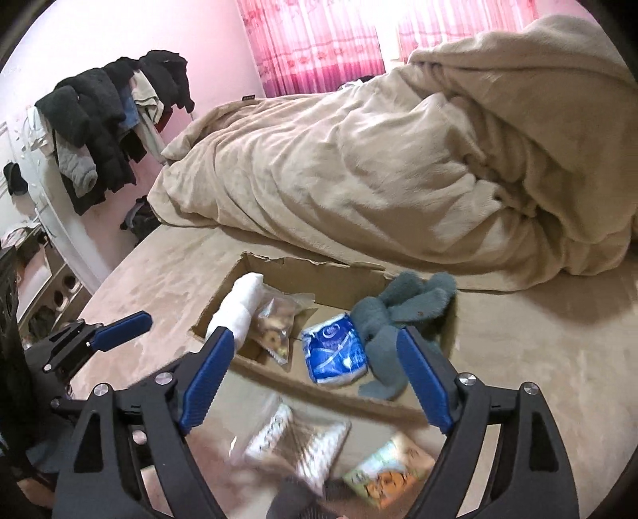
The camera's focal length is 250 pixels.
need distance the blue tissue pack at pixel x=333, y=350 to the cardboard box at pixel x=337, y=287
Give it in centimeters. 7.2
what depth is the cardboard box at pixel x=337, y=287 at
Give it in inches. 10.8
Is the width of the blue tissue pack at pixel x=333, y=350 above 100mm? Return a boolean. false
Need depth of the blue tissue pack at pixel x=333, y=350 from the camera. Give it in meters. 0.234
